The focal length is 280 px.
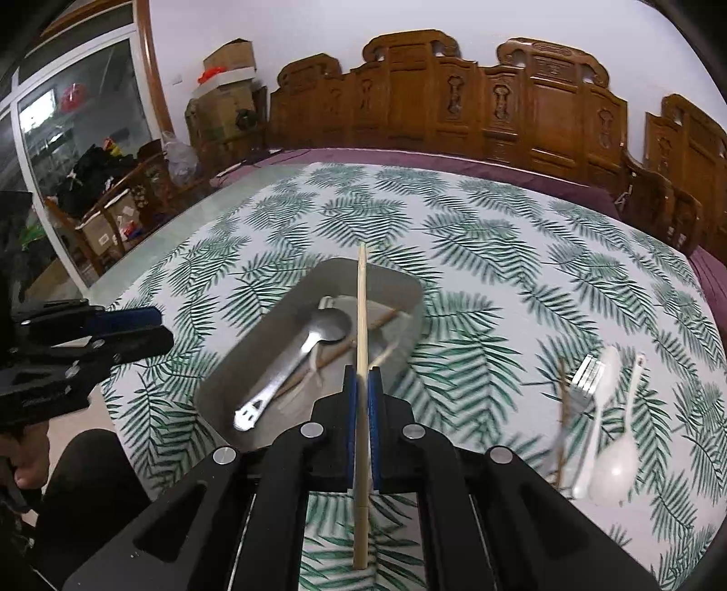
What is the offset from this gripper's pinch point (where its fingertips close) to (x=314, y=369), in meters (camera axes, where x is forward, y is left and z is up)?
(0.133, 0.047, -0.024)

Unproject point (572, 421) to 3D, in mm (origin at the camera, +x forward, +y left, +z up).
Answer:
(182, -188, -102)

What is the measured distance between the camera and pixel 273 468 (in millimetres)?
63

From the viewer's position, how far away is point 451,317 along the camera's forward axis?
291 millimetres

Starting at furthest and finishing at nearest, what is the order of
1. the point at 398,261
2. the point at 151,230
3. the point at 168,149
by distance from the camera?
1. the point at 168,149
2. the point at 151,230
3. the point at 398,261

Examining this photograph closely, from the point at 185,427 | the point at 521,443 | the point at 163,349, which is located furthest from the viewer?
the point at 185,427

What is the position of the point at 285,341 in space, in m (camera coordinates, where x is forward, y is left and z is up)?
(0.283, 0.080, -0.036)

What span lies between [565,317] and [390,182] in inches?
18.58

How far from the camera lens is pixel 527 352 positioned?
244 mm

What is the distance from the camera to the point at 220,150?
4.826 ft

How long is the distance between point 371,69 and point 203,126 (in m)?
1.20

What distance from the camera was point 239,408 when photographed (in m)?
0.23

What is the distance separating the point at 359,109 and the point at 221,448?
5.371ft

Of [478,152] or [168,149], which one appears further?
[168,149]

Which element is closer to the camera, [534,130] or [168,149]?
[534,130]

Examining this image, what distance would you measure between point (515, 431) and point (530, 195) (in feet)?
1.74

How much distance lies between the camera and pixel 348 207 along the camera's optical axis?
518mm

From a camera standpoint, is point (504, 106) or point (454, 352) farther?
point (504, 106)

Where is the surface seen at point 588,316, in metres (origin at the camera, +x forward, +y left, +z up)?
(0.258, -0.276, -0.012)

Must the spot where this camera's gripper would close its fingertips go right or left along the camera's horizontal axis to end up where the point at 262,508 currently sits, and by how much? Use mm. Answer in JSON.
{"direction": "left", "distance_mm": 24}

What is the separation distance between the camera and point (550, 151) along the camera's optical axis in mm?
849

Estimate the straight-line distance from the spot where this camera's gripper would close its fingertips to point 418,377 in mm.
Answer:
129

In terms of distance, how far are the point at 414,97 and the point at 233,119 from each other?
1.22 meters

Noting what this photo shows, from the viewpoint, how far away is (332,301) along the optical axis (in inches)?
12.89

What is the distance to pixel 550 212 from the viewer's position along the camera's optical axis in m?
0.44

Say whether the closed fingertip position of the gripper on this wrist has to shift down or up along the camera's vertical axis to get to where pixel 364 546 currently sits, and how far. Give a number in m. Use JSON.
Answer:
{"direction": "down", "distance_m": 0.051}

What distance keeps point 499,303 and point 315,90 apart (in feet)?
5.70
